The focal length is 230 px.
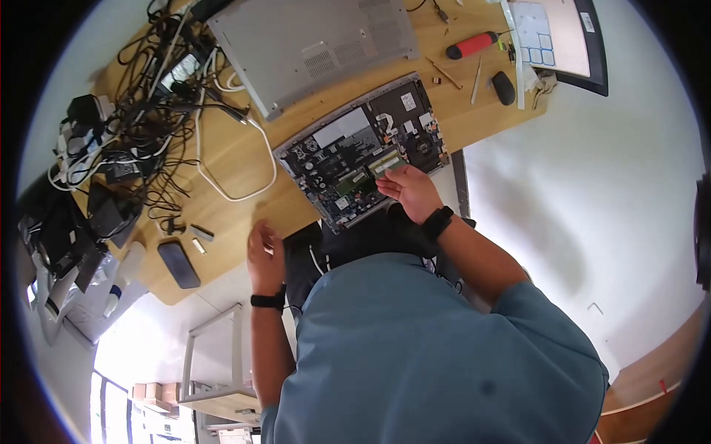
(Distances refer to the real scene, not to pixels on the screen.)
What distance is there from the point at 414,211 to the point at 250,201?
1.069 ft

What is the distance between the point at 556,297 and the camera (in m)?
0.597

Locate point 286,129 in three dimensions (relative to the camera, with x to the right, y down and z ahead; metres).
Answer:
(-0.141, -0.187, 0.370)

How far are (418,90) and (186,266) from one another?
25.61 inches

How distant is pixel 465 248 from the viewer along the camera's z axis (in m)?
0.375

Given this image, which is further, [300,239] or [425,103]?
[300,239]

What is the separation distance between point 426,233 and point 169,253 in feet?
1.877

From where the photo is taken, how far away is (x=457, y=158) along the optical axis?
1277 millimetres

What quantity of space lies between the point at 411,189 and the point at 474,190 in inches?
40.79

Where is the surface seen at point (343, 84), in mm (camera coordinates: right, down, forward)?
(-36, -268, 354)

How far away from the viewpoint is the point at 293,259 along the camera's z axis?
65.1 cm

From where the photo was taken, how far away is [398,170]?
1.443ft

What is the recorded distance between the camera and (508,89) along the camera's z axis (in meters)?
0.429

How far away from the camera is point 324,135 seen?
38.4 centimetres

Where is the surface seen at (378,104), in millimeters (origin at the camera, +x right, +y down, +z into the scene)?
(28, -237, 380)

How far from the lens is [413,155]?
1.526 feet

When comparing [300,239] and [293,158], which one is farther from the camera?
[300,239]

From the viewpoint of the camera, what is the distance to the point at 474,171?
1.152 meters

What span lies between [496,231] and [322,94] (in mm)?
1071

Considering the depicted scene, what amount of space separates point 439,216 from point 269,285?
336 mm
